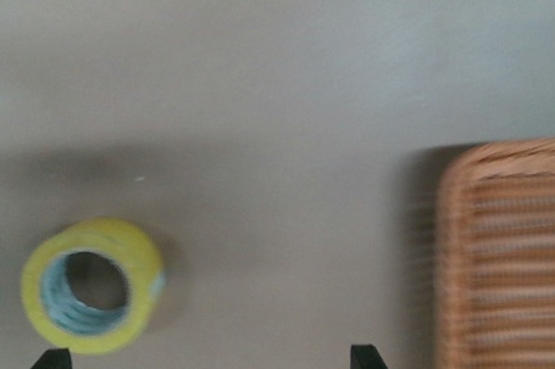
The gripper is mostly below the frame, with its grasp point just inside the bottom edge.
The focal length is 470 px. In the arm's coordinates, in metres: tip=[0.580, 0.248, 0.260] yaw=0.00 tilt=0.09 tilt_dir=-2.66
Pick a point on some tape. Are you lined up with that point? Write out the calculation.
Tape: pixel (71, 324)
Going straight down, the gripper lands at: (250, 208)
Offset right in the image: about -0.139 m
Offset up in the image: about -0.082 m
Image right, in the arm's axes = (cos(yaw), sin(yaw)) = (cos(0.00), sin(0.00)) = (1.000, 0.000)
Image up, in the arm's axes = (-sin(yaw), cos(yaw)) = (0.000, 1.000)
Move = offset right * image right + offset up * image up = -0.139 * (1.000, 0.000) + (-0.082) * (0.000, 1.000) = (-0.139, -0.082) m
Target = tip + move = (0.580, 0.248) + (-0.139, -0.082) = (0.441, 0.166) m
Length of the move = sqrt((-0.139)^2 + (-0.082)^2) = 0.161 m
Lined up (within 0.02 m)? 0.161 >= 0.02, so no
